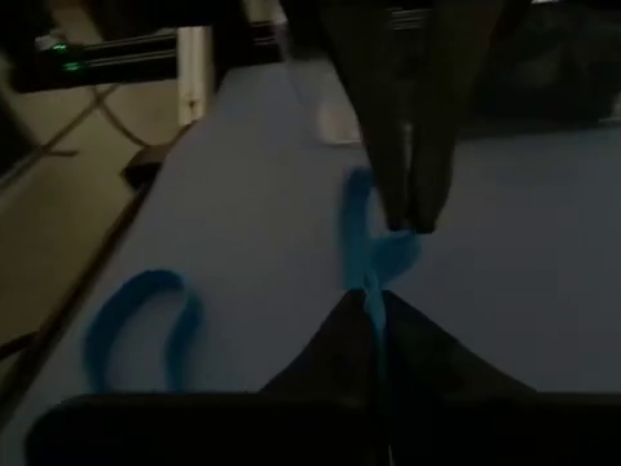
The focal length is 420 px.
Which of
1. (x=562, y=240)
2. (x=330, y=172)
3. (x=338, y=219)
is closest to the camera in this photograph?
(x=562, y=240)

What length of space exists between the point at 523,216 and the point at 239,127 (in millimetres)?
221

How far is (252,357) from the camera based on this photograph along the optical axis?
0.612ft

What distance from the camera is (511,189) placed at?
22.9cm

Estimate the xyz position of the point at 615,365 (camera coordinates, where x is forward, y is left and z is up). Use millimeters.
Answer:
(151, -115, -50)

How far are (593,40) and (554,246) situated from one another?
0.430ft

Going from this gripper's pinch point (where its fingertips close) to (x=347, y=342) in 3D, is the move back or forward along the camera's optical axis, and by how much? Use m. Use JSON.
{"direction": "back", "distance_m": 0.035}

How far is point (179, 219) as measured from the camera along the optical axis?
0.879ft

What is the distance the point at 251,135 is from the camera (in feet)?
1.07

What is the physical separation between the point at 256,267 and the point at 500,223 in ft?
0.42

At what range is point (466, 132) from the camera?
27.5cm

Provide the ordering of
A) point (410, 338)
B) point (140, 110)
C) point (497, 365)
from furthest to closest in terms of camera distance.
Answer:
point (140, 110) > point (497, 365) > point (410, 338)

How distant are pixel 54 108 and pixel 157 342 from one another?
121.00 inches

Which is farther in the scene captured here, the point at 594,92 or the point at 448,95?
the point at 594,92

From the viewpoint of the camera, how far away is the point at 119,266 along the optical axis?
248mm

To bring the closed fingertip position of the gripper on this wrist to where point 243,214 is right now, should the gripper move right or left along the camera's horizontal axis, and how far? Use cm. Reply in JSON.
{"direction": "left", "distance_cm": 5.7}

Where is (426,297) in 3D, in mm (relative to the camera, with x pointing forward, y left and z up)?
(190, -53, -29)

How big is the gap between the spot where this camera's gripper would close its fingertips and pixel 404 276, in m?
0.10

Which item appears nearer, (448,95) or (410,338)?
(410,338)

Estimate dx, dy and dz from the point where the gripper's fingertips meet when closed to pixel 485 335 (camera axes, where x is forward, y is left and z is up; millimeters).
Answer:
(62, -56, -24)

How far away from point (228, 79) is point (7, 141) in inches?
91.09

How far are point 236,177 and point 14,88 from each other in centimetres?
38.5

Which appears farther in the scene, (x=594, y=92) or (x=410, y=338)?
(x=594, y=92)

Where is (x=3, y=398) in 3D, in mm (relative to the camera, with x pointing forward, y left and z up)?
(198, 140, -75)

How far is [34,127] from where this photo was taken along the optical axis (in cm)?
243.8

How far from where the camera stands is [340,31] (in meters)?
0.10

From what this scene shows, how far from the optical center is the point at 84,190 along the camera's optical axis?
77.39 inches
